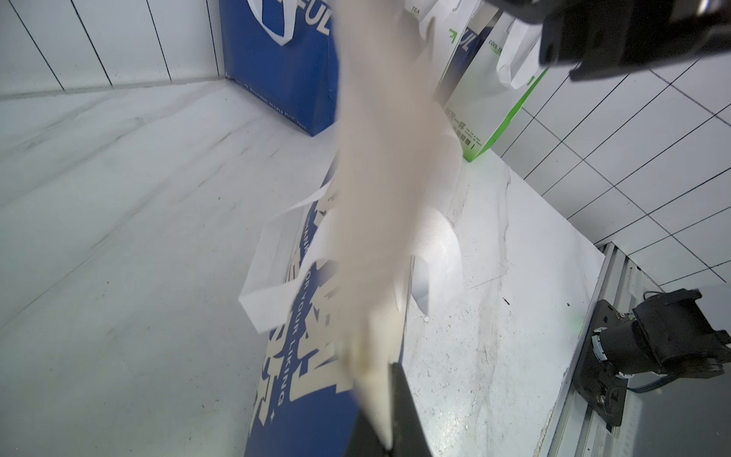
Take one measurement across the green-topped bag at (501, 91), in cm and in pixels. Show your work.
Actual span: about 12.4 cm
Opposite edges: (466, 69), (522, 104)
Span in pixels = sqrt((522 - 466)^2 + (104 - 69)^2) = 66 px
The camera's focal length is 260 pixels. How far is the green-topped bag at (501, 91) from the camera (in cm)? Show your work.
Depth = focal length * actual span / span in pixels = 260 * 12.4 / 66 = 48.8 cm
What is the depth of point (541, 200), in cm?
59.7
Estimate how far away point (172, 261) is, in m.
0.269
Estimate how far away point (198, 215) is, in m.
0.304
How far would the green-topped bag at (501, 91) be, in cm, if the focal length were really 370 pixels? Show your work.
Depth = focal length * actual span / span in pixels = 370 * 12.4 / 66 = 69.5 cm
